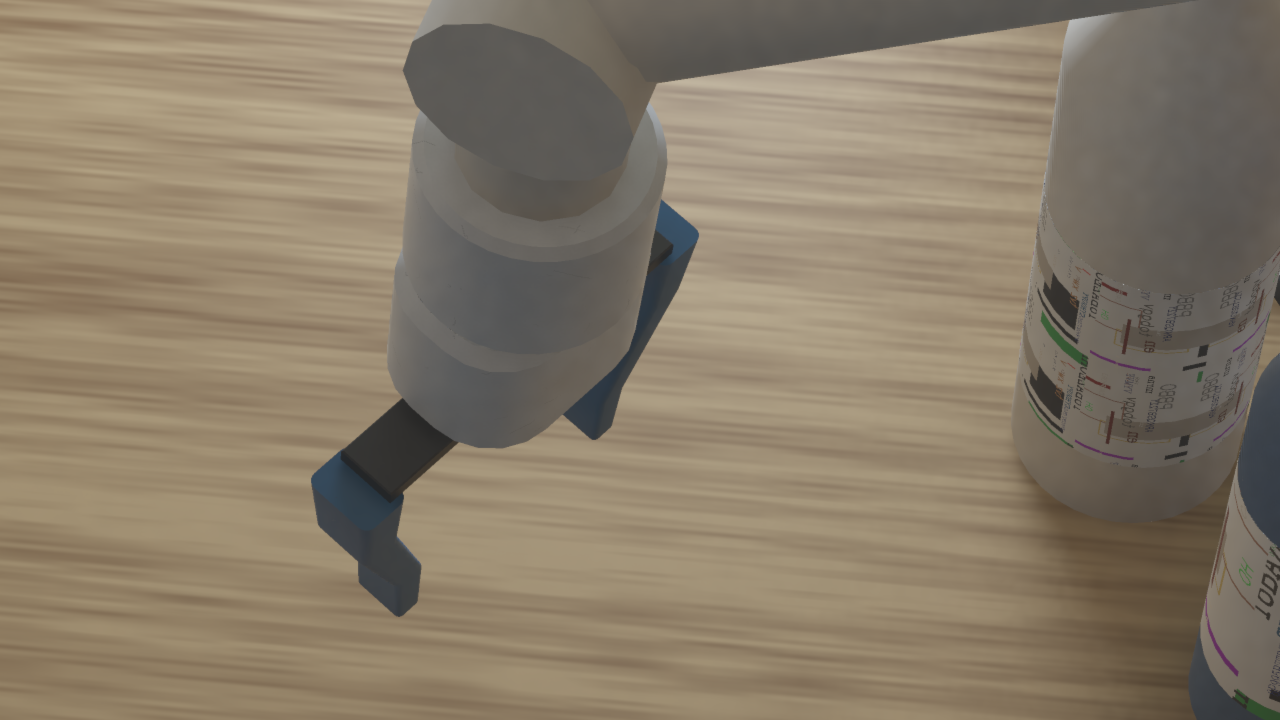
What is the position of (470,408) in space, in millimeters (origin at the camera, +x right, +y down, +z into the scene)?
(-49, 14, 1235)

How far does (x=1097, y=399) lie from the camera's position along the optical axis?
1.549 metres

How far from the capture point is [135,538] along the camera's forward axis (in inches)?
63.28

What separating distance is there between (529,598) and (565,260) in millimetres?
445

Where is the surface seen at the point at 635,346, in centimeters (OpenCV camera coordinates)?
(-0.1, -0.4, 134.0)

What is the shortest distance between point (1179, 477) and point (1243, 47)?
0.240 meters

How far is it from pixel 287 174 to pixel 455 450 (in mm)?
147

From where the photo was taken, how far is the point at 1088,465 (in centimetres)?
158.7

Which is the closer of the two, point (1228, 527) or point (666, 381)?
point (1228, 527)

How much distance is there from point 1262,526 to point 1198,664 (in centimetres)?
12.7

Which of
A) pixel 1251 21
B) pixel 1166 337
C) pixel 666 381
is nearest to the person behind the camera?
pixel 1251 21

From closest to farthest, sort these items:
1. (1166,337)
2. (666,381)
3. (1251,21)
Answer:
(1251,21), (1166,337), (666,381)

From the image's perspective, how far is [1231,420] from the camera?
1.578 m

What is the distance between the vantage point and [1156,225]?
145.0 cm

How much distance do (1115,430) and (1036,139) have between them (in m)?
0.188

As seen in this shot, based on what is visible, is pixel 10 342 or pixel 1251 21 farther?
pixel 10 342

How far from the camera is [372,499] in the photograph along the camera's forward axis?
1254 mm

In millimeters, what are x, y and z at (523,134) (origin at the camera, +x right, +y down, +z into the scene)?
(-30, -59, 1111)

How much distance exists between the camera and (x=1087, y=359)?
153.3 centimetres

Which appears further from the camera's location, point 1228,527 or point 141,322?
point 141,322

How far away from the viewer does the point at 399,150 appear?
170.5 cm

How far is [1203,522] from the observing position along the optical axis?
161.3 cm

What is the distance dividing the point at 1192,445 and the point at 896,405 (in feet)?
0.413
